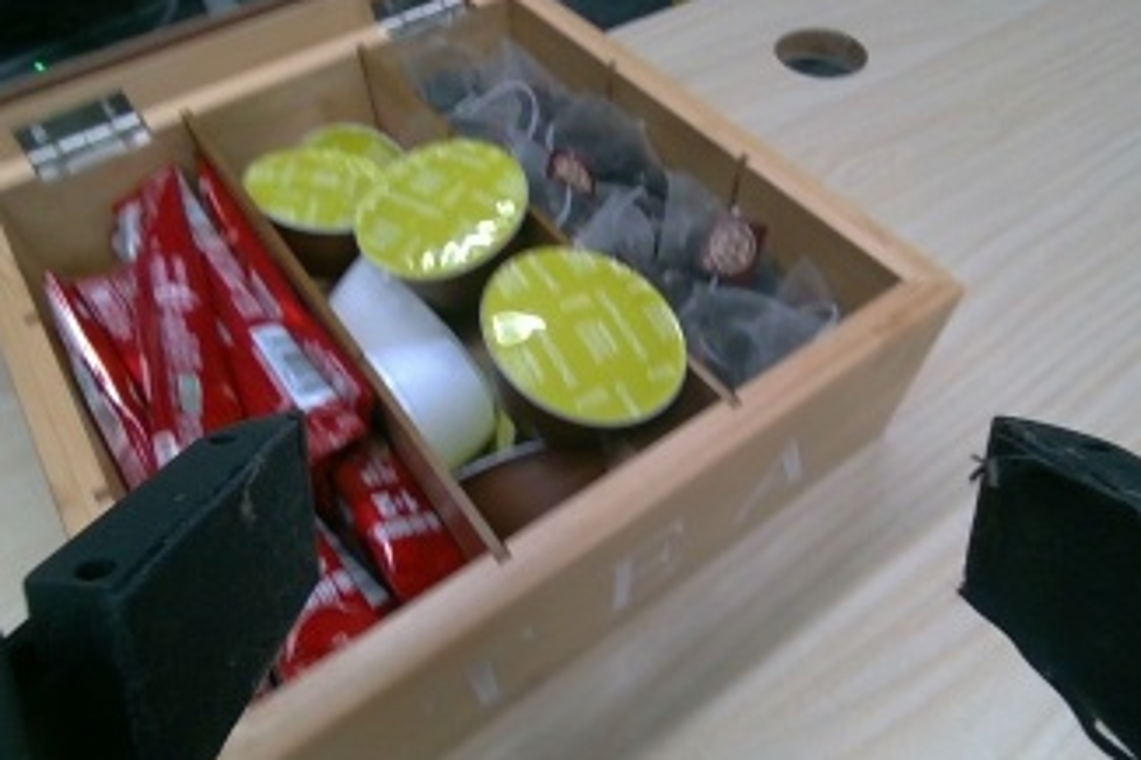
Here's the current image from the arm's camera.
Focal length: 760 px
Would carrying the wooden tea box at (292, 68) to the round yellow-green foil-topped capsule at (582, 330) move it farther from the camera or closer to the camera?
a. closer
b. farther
a
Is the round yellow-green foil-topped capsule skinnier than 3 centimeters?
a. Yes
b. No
b
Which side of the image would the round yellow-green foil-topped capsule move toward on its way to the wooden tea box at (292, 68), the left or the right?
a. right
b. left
b
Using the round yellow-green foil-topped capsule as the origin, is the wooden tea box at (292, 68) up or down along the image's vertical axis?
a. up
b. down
a
